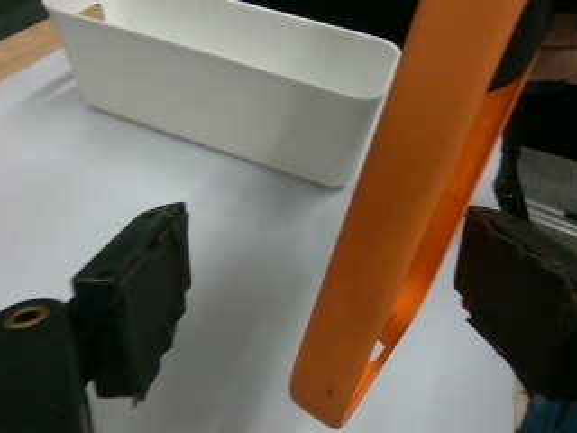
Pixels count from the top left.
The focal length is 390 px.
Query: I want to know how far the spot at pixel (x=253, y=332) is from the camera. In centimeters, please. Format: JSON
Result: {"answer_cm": 24.5}
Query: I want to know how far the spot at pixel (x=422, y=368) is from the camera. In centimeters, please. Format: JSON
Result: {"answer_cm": 24.4}
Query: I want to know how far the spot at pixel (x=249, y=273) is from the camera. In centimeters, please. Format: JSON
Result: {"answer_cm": 27.3}
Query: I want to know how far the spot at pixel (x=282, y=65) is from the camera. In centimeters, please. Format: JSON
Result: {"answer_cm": 36.6}
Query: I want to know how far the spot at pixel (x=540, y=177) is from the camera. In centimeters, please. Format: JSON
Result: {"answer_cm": 146.4}
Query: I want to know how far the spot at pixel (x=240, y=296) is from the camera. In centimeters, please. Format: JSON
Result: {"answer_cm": 26.1}
